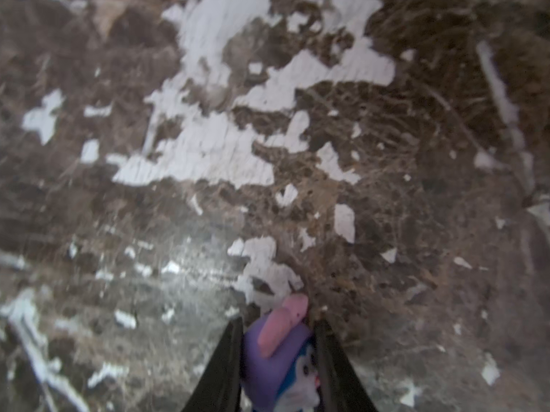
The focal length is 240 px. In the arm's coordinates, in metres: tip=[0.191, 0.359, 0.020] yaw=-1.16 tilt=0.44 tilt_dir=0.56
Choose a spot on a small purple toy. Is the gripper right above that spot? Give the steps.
Small purple toy: at (280, 382)
Where the gripper would land: (278, 335)
Gap right in the image: about 0.002 m
Gap up in the image: about -0.006 m
Image right, in the arm's axes = (cos(yaw), sin(yaw)) = (cos(-1.16), sin(-1.16)) = (0.399, -0.917)
Image up, in the arm's axes = (-sin(yaw), cos(yaw)) = (0.917, 0.399)
Move = gap right * image right + gap up * image up = 0.002 * (0.399, -0.917) + (-0.006) * (0.917, 0.399) = (-0.005, -0.004) m
Target = tip + move = (0.191, 0.359) + (-0.005, -0.004) = (0.186, 0.355) m
Distance to move = sqrt((-0.005)^2 + (-0.004)^2) = 0.006 m
Lined up (within 0.02 m)? 0.006 < 0.02, so yes
